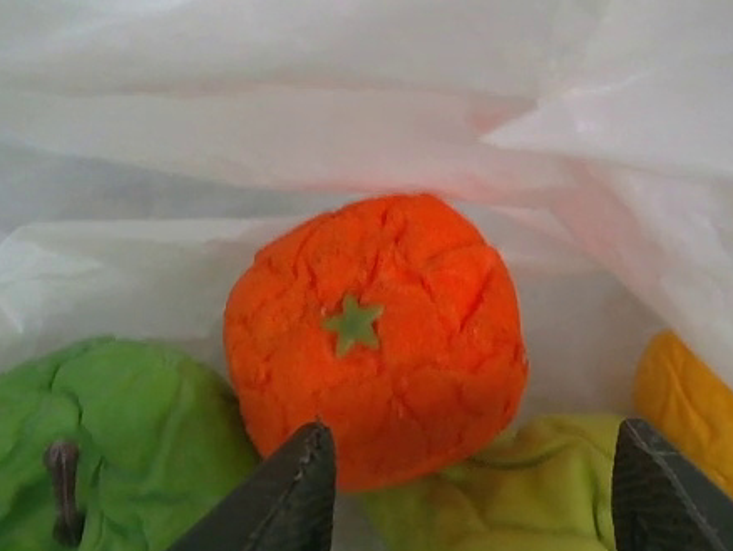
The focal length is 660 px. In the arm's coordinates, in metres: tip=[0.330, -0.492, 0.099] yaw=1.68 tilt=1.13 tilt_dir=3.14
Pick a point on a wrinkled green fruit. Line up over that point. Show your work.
Wrinkled green fruit: pixel (153, 419)
Spot straight below the gripper: (415, 531)
Offset right in the picture ~ -0.051 m
Offset up in the picture ~ 0.012 m
Picture right, in the arm's axes = (cos(yaw), sin(yaw)) = (cos(1.68), sin(1.68)) = (-0.109, 0.994)
Picture up, in the arm's axes = (-sin(yaw), cos(yaw)) = (-0.994, -0.109)
Move = offset right * picture right + offset up * picture up = -0.051 * (-0.109, 0.994) + 0.012 * (-0.994, -0.109) = (-0.006, -0.052) m
Goal = tip + move = (0.330, -0.492) + (-0.006, -0.052) = (0.324, -0.544) m
Length of the move = sqrt((-0.006)**2 + (-0.052)**2) = 0.052 m
Already lined up (within 0.02 m)? 0.052 >= 0.02, so no
